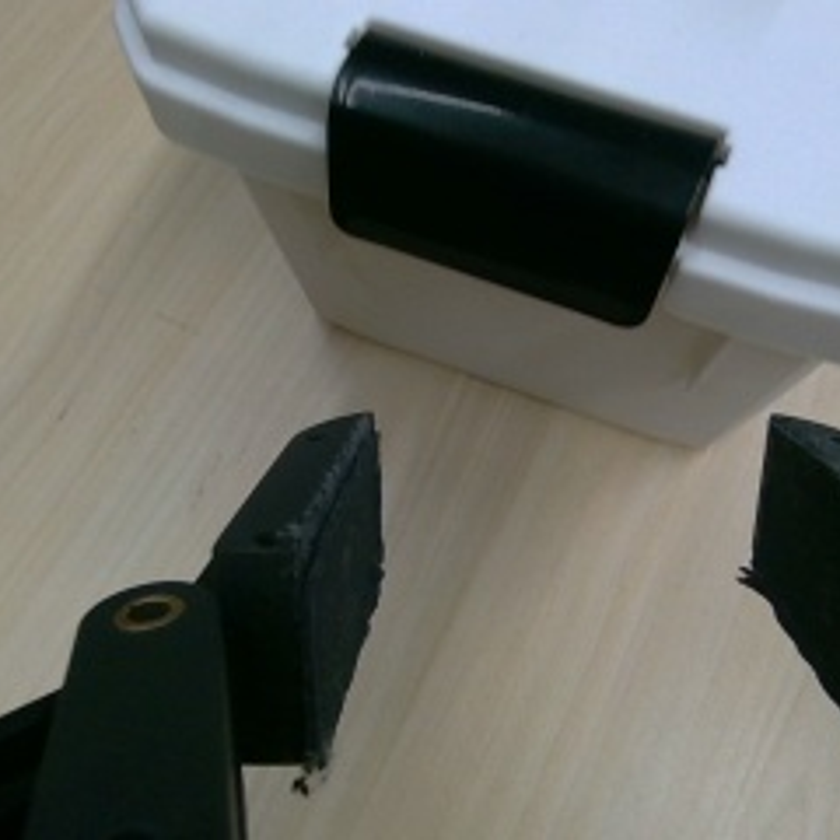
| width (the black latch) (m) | 0.035 |
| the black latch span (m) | 0.065 |
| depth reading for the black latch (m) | 0.132 |
